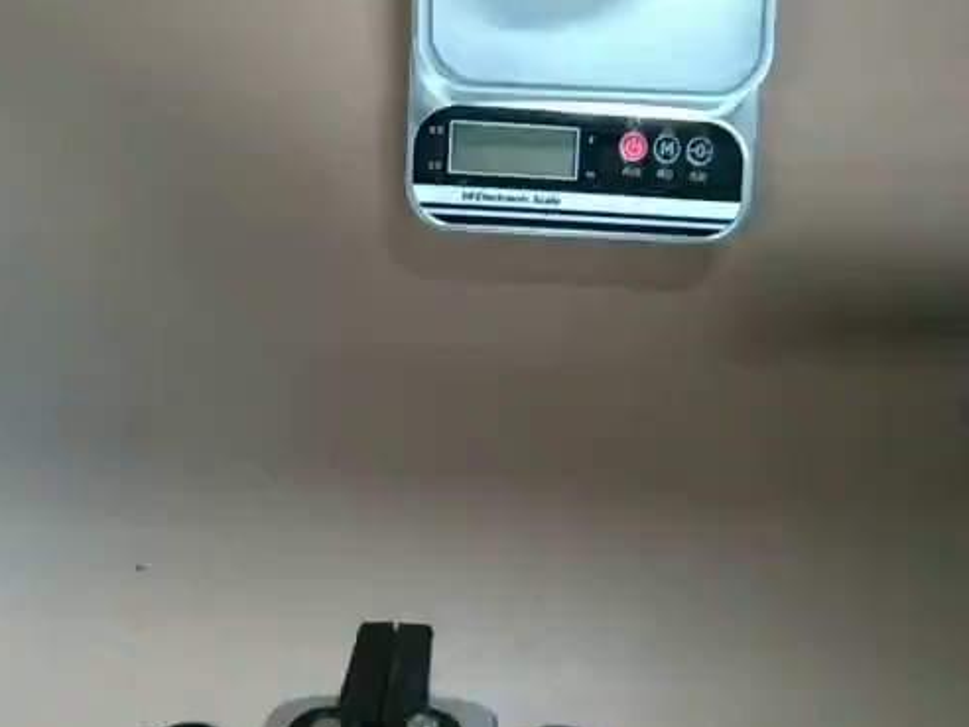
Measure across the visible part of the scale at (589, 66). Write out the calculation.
True size ≈ 14.1 cm
Edges: (413, 75), (759, 89)
Size in pixels = √((759 - 413)² + (89 - 75)²) = 346 px
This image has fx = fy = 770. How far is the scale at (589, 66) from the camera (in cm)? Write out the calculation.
Distance from the camera = focal length · true size / size in pixels = 770 · 14.1 / 346 = 31.4 cm
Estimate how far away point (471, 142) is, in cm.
32.0
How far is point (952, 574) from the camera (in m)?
0.369
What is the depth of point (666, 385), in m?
0.353
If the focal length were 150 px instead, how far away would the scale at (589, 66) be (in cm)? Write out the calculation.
Distance from the camera = focal length · true size / size in pixels = 150 · 14.1 / 346 = 6.1 cm
